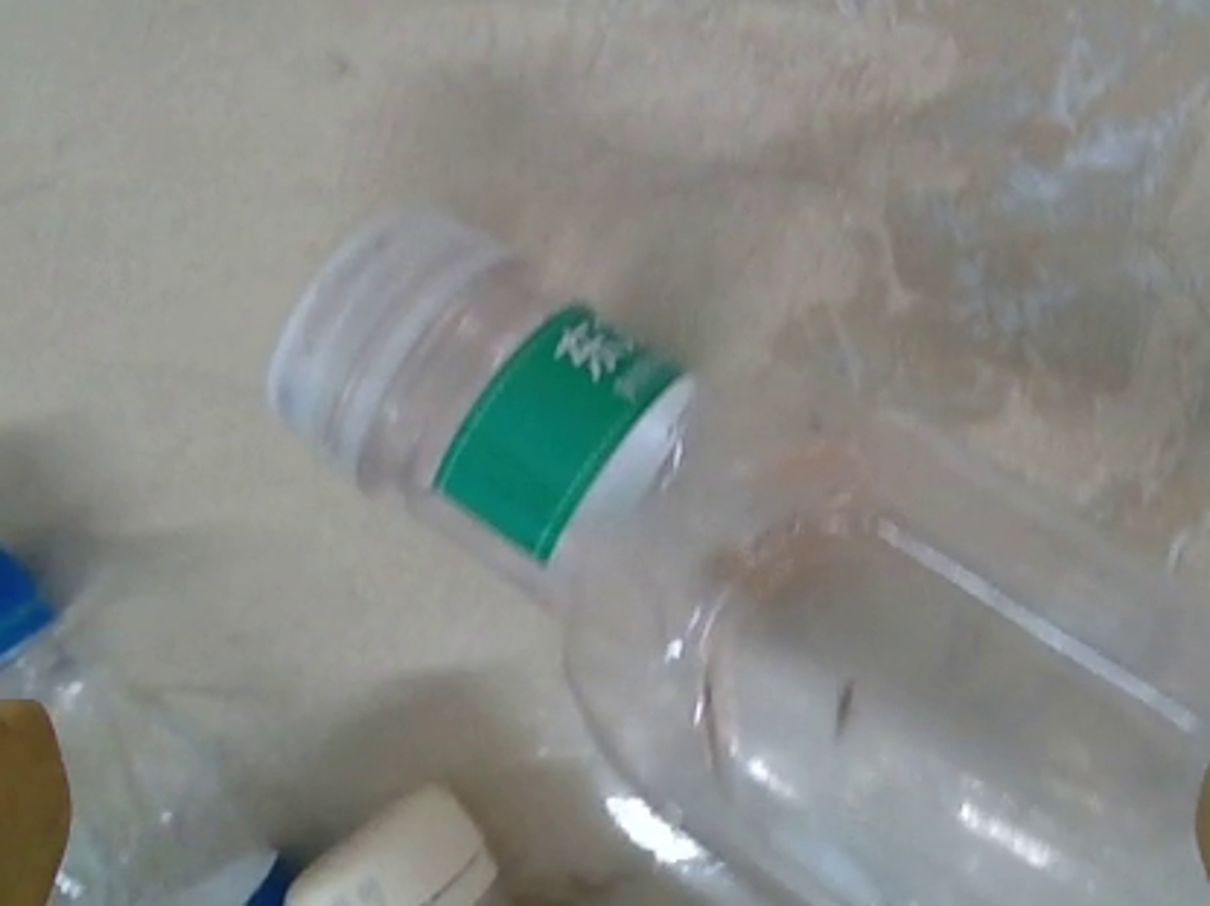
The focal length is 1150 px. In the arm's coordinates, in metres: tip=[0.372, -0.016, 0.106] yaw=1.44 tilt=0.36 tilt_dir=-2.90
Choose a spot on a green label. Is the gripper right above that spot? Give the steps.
Green label: pixel (564, 432)
Where the gripper would land: (715, 476)
Gap right in the image ≈ -0.016 m
Gap up in the image ≈ 0.016 m
Image right, in the arm's axes = (cos(yaw), sin(yaw)) = (cos(1.44), sin(1.44)) = (0.130, 0.991)
Image up, in the arm's axes = (-sin(yaw), cos(yaw)) = (-0.991, 0.130)
Move = gap right × image right + gap up × image up = -0.016 × (0.130, 0.991) + 0.016 × (-0.991, 0.130) = (-0.018, -0.014) m
Target = tip + move = (0.372, -0.016) + (-0.018, -0.014) = (0.354, -0.030) m
Length of the move = √((-0.018)² + (-0.014)²) = 0.023 m
Lined up (within 0.02 m)? 0.023 ≥ 0.02, so no
